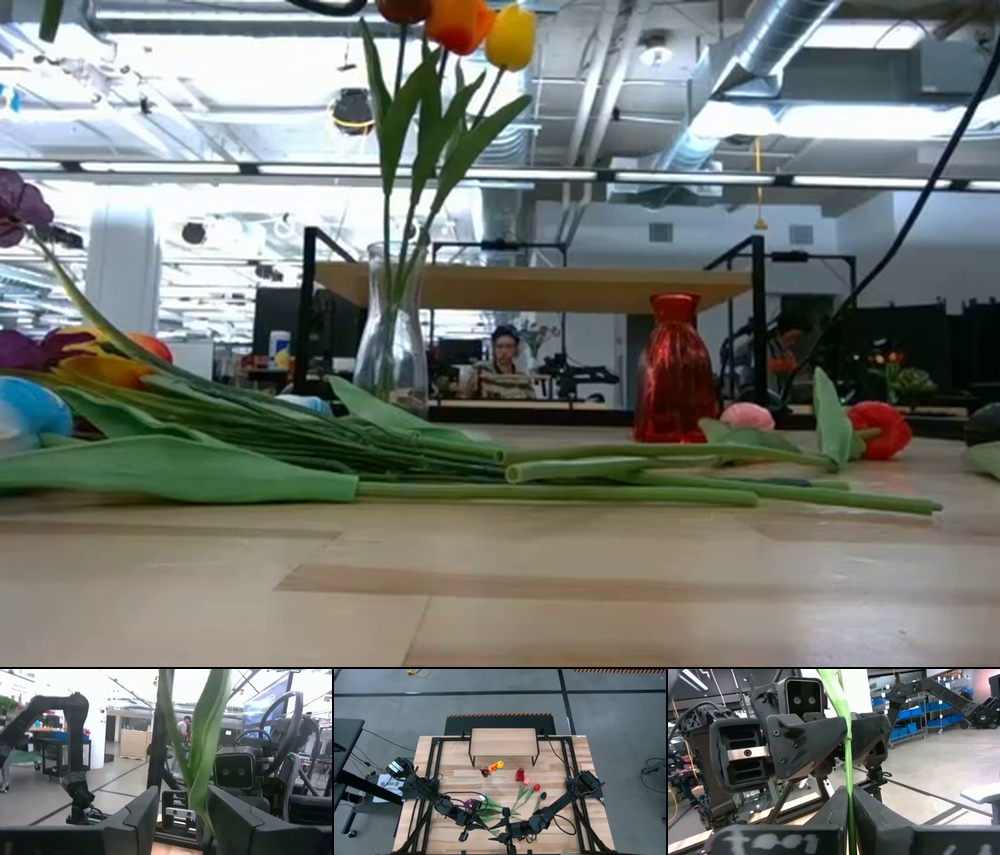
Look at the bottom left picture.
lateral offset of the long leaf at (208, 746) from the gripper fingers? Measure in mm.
12 mm right
